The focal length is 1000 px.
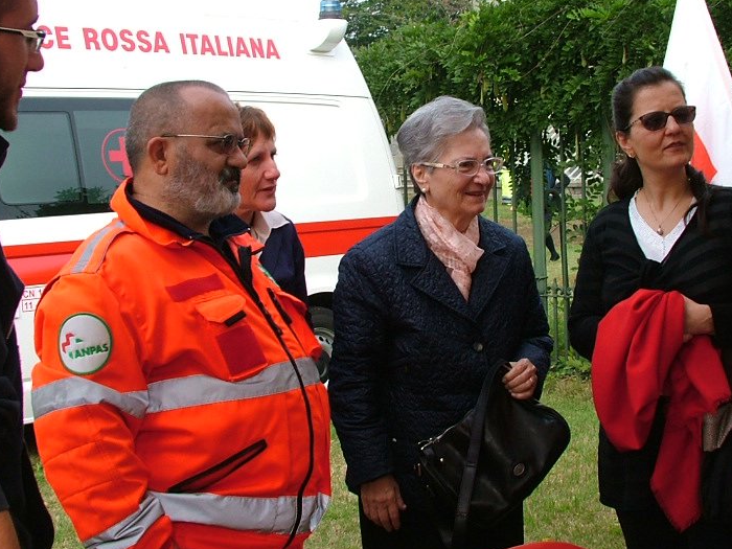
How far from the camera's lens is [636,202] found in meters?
2.97

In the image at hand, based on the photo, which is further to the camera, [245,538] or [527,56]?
[527,56]

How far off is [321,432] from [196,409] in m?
0.33

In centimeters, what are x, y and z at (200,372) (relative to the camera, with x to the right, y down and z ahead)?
(-34, 20, 211)

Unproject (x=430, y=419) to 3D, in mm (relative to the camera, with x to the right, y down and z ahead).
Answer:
(180, 401, 2774)

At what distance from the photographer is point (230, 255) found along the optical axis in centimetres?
231

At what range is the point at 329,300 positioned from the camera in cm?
745

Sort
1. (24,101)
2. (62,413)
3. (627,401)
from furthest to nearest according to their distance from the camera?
(24,101), (627,401), (62,413)

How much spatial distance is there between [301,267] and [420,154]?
1.11 m

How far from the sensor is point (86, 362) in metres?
1.99

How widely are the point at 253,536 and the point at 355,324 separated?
77 centimetres

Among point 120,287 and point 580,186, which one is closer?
point 120,287

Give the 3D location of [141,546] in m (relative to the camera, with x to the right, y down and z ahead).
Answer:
(-0.43, 0.53, 1.99)

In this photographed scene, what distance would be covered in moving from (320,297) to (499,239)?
14.7ft

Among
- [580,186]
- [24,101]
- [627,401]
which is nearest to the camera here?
[627,401]

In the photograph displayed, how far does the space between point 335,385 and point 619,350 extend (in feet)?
2.57

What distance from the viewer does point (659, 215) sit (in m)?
2.89

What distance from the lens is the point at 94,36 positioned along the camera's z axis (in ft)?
21.8

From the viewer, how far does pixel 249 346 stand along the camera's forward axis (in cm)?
215

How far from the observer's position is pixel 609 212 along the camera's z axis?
2952 mm

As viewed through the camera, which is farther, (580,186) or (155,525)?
(580,186)

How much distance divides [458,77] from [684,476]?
17.9 feet

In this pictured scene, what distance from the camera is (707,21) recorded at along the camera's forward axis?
4766 millimetres
